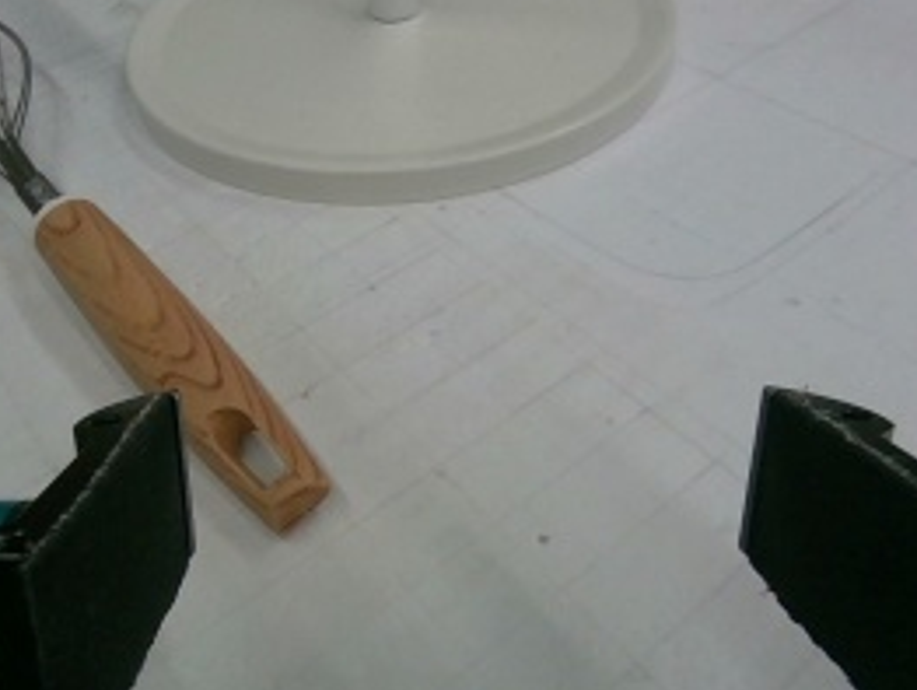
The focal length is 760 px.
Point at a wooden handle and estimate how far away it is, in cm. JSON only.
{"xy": [173, 355], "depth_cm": 17.7}
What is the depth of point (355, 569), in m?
0.158
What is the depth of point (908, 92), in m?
0.251
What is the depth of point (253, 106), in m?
0.261
